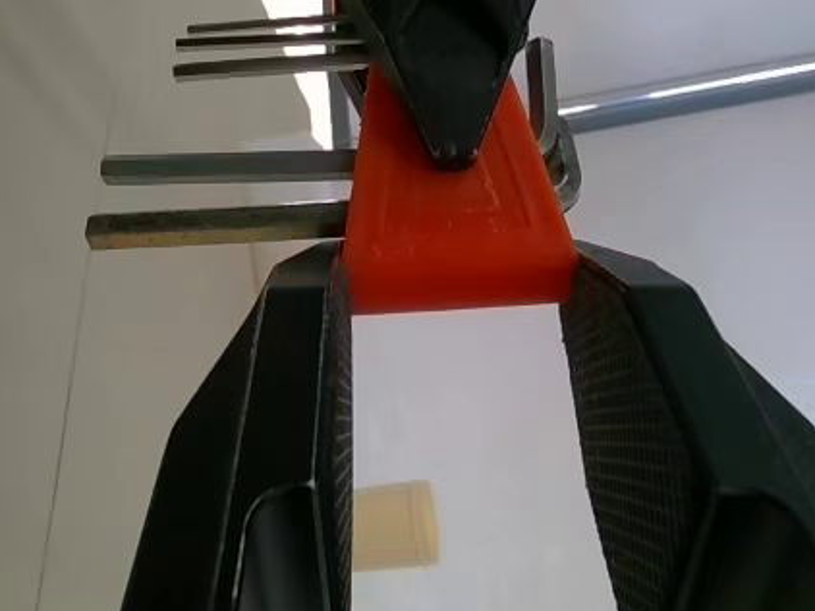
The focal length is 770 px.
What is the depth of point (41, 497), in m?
0.314
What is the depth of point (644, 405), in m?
0.069
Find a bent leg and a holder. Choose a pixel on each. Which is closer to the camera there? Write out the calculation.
Bent leg: pixel (561, 147), depth: about 13.3 cm
Holder: pixel (450, 221), depth: about 9.2 cm
Depths: 9.2 < 13.3
Answer: holder
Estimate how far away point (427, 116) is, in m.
0.098
